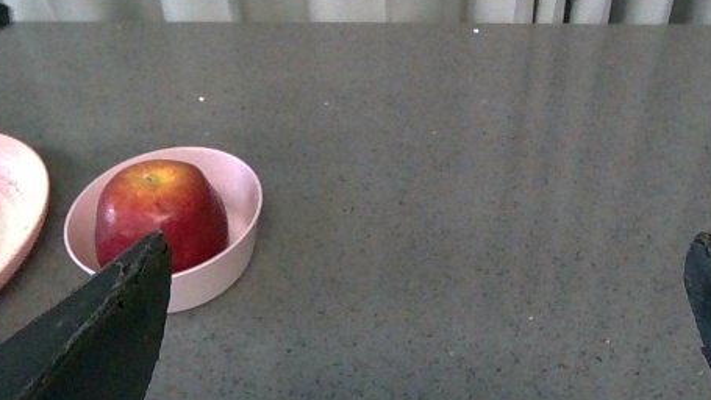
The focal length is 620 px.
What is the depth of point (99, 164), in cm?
49.3
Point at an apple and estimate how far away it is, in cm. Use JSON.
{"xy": [163, 196], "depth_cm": 35.9}
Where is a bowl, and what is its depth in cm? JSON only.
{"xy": [205, 282], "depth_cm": 36.5}
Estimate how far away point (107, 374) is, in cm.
8.0
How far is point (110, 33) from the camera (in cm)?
69.8
